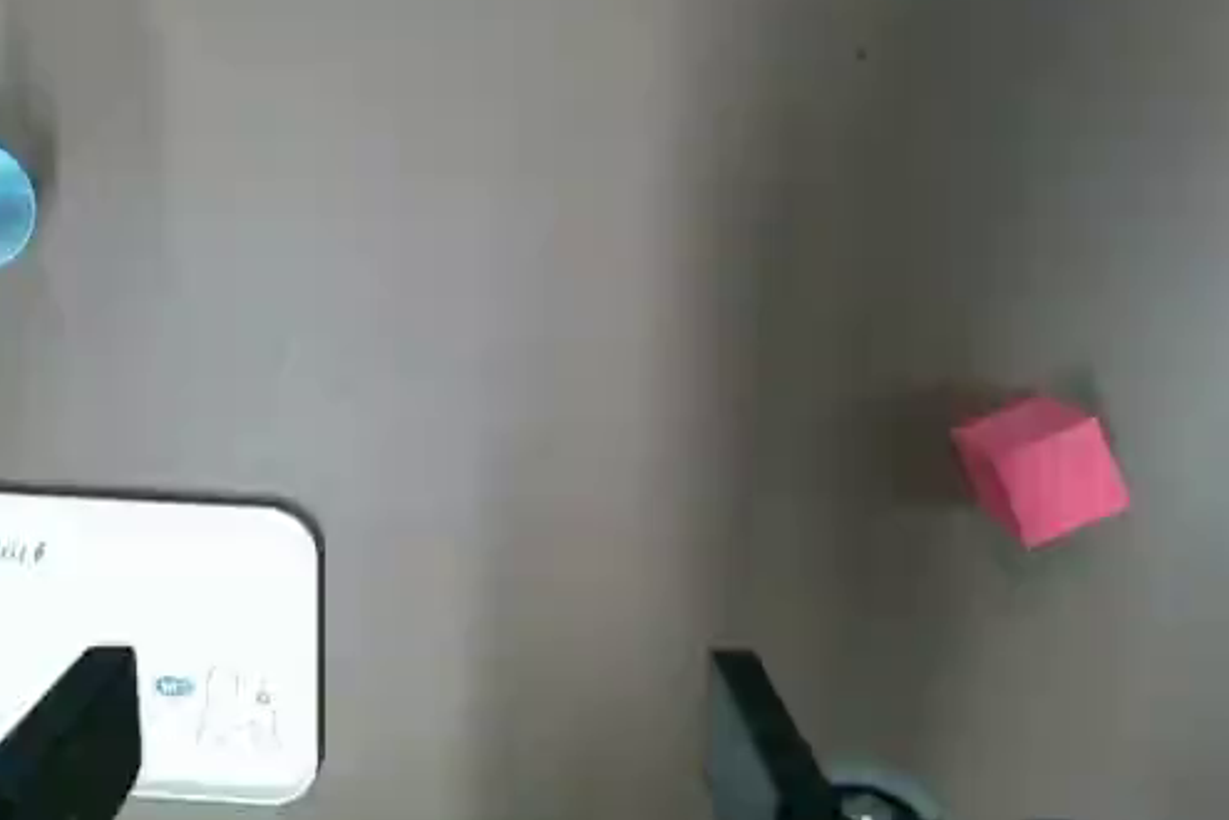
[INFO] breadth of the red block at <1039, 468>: 3.2in.
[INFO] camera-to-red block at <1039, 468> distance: 21.8in.
